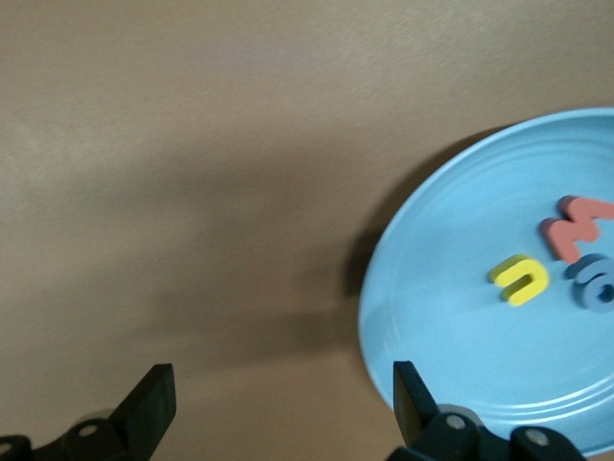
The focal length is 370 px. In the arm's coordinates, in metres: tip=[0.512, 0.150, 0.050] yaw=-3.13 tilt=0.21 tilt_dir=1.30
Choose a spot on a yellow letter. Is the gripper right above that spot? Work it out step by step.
Yellow letter: pixel (520, 279)
Spot straight below the gripper: (294, 306)
Offset right in the picture ~ 0.122 m
Offset up in the picture ~ 0.021 m
Picture right, in the arm's axes = (cos(yaw), sin(yaw)) = (cos(-3.13), sin(-3.13)) = (-1.000, -0.012)
Picture up, in the arm's axes = (-sin(yaw), cos(yaw)) = (0.012, -1.000)
Move = offset right * picture right + offset up * picture up = 0.122 * (-1.000, -0.012) + 0.021 * (0.012, -1.000) = (-0.122, -0.022) m
Target = tip + move = (0.512, 0.150) + (-0.122, -0.022) = (0.390, 0.128) m
Length of the move = sqrt((-0.122)**2 + (-0.022)**2) = 0.124 m
Lined up (within 0.02 m)? 0.124 >= 0.02, so no
